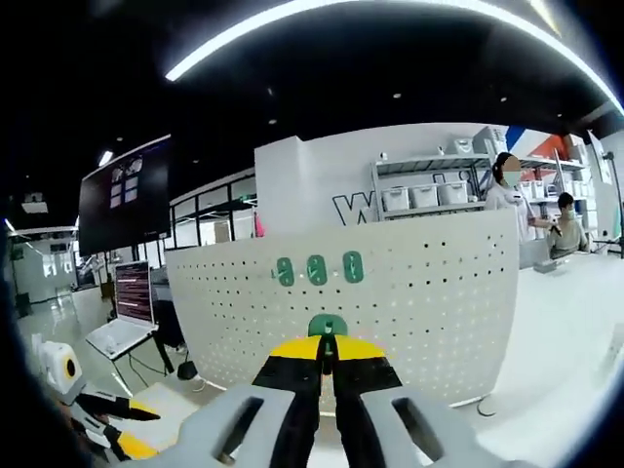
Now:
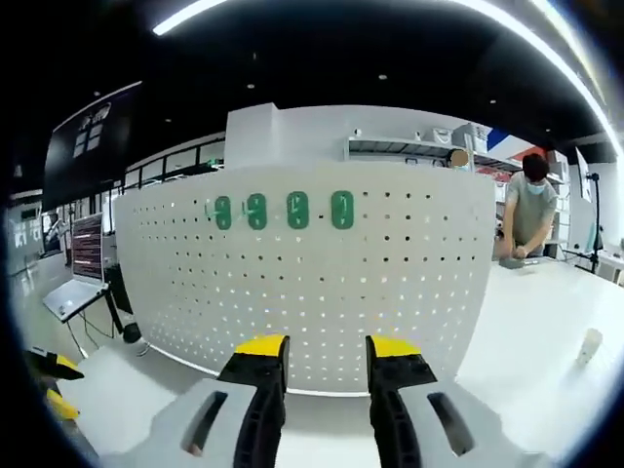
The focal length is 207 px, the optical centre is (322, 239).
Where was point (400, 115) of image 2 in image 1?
[420, 131]
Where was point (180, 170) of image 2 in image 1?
[213, 207]
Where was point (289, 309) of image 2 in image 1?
hidden
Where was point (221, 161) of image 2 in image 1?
[254, 196]
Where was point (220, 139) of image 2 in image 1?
[250, 176]
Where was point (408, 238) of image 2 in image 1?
[430, 282]
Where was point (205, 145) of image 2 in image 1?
[235, 182]
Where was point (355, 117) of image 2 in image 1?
[379, 137]
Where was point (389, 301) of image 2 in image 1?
[418, 335]
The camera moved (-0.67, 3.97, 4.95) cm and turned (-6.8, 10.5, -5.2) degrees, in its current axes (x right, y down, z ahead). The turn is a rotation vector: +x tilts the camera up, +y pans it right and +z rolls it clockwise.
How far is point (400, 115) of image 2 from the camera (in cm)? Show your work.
In image 1: (420, 131)
Lens distortion: too large to triangulate
Depth by eye ≈ 239.5 cm
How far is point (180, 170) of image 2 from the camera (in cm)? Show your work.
In image 1: (213, 207)
Lens distortion: too large to triangulate
Depth by eye ≈ 335.3 cm
